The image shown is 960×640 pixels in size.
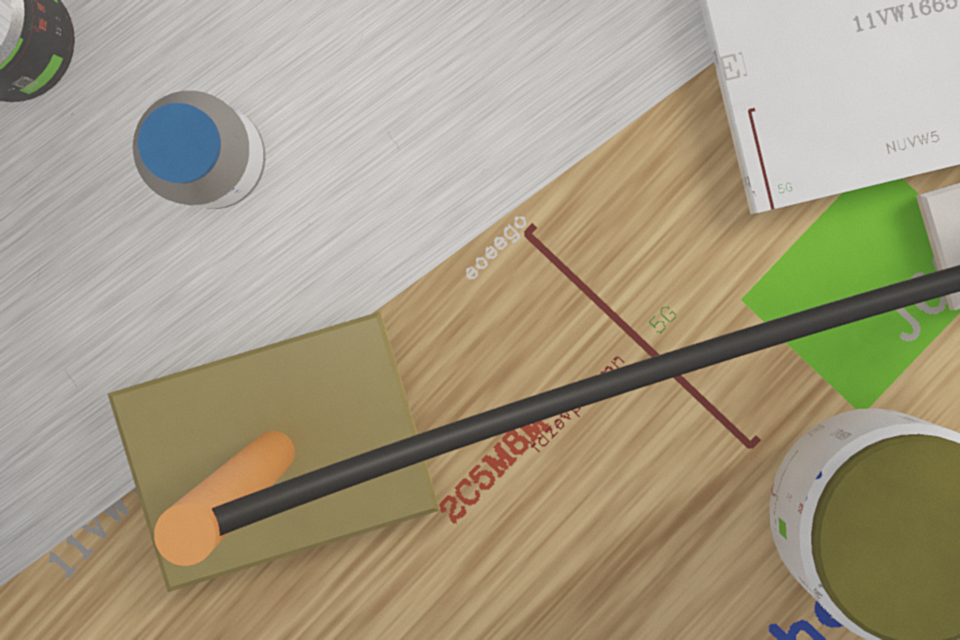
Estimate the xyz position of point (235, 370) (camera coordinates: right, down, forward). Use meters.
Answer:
(-0.103, 0.021, 1.113)

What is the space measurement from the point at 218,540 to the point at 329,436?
1.057ft

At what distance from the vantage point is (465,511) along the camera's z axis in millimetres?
1130

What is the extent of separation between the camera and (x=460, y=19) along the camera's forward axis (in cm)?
112.5

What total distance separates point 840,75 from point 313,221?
0.23m

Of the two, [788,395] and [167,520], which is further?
[788,395]

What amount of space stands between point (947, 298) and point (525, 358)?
0.18 metres

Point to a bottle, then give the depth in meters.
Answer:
(198, 150), 0.992 meters

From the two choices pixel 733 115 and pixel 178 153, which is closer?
pixel 178 153

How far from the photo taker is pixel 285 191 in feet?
3.69

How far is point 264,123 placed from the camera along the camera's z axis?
1.13 meters

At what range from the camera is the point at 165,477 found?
111.4 cm

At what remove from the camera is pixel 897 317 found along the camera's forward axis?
3.702 ft

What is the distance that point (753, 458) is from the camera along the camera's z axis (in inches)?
44.48

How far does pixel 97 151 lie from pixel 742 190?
0.905ft

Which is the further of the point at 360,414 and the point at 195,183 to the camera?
the point at 360,414

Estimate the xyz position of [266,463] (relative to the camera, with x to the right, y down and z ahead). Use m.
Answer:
(-0.080, 0.054, 0.985)

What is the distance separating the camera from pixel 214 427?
111.3 cm
